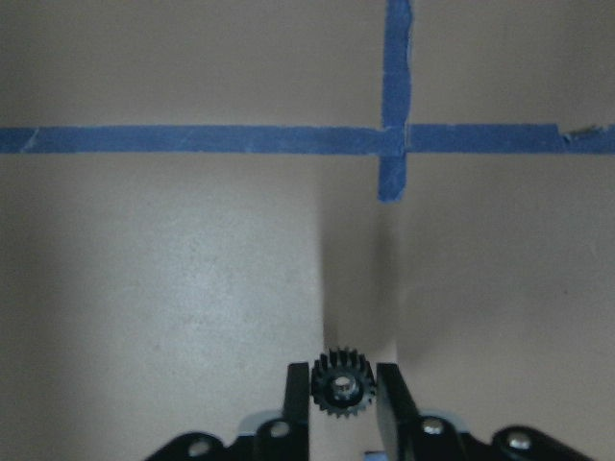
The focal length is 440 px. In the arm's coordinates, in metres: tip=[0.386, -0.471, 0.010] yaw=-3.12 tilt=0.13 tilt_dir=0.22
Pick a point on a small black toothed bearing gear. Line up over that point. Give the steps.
Small black toothed bearing gear: pixel (342, 376)
Going straight down, the gripper lands at: (343, 394)
Gap right in the image: about 0.000 m
Gap up in the image: about 0.011 m
Image right, in the arm's axes = (cos(yaw), sin(yaw)) = (cos(-3.12), sin(-3.12)) = (-1.000, -0.022)
Image up, in the arm's axes = (-sin(yaw), cos(yaw)) = (0.022, -1.000)
Move = gap right * image right + gap up * image up = 0.000 * (-1.000, -0.022) + 0.011 * (0.022, -1.000) = (0.000, -0.011) m
Target = tip + move = (0.386, -0.471) + (0.000, -0.011) = (0.386, -0.482) m
Length of the move = sqrt(0.000^2 + (-0.011)^2) = 0.011 m
Lined up before moving (within 0.02 m)? 0.011 < 0.02, so yes
